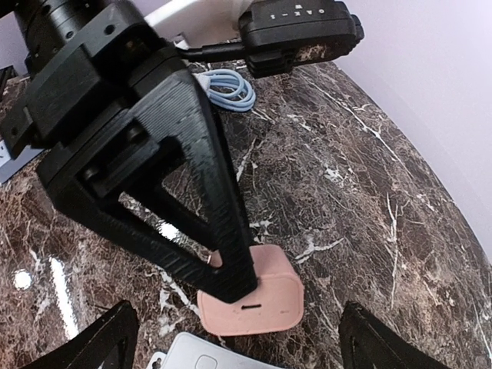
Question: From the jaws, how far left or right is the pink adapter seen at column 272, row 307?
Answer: 0.5 inches to the right

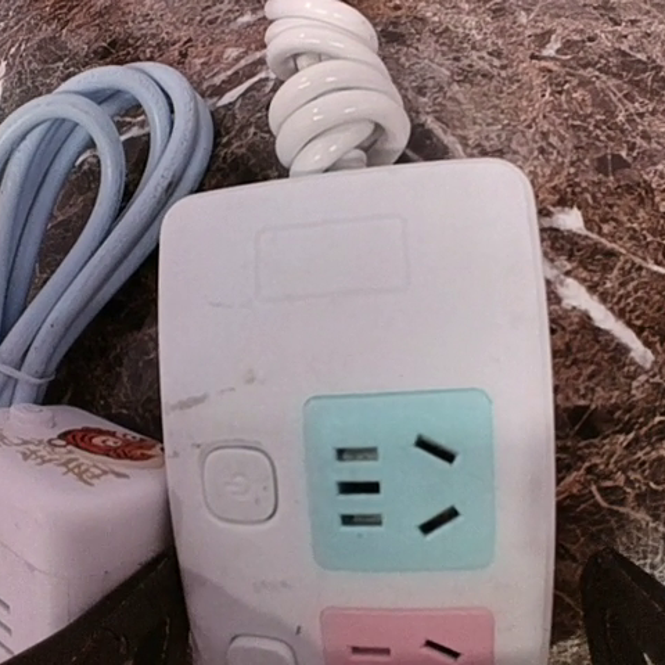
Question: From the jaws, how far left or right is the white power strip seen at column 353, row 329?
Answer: 0.3 inches to the left

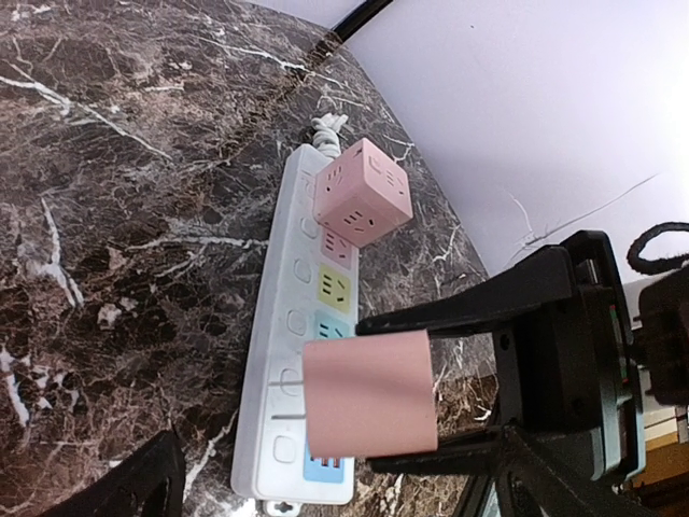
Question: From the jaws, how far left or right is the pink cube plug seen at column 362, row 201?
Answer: 0.7 inches to the right

